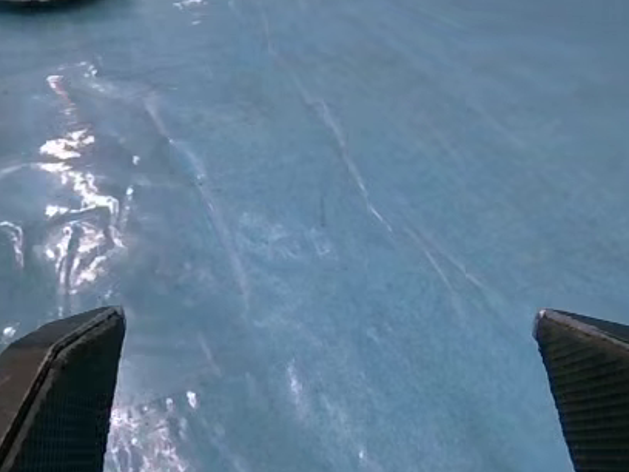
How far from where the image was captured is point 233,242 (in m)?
0.208

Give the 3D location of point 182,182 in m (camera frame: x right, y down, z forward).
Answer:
(-0.051, -0.020, 0.232)

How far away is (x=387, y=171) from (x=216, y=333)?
0.103m

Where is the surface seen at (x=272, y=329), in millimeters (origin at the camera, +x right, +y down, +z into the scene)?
(-13, 28, 179)

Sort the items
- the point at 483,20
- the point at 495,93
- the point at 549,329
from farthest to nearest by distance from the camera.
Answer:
the point at 483,20
the point at 495,93
the point at 549,329

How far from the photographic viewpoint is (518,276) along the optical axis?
0.658 feet

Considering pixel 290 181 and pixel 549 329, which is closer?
pixel 549 329

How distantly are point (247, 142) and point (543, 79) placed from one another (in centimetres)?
14.6

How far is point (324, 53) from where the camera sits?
317 millimetres

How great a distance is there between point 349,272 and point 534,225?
70 mm

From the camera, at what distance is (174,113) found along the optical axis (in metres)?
0.271

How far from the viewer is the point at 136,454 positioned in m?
0.144

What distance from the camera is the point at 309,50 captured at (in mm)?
319

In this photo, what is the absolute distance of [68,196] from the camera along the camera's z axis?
0.727 ft

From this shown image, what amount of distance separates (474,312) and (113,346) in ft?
0.414

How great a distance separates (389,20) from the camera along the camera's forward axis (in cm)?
34.8

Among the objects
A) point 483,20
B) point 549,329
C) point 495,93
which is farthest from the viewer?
point 483,20

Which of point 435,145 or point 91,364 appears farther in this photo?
point 435,145

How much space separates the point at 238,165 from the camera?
0.243m

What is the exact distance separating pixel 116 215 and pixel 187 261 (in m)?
0.037

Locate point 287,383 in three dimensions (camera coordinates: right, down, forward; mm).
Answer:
(-7, 40, 165)

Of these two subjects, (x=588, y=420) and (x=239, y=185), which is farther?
(x=239, y=185)

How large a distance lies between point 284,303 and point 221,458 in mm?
57
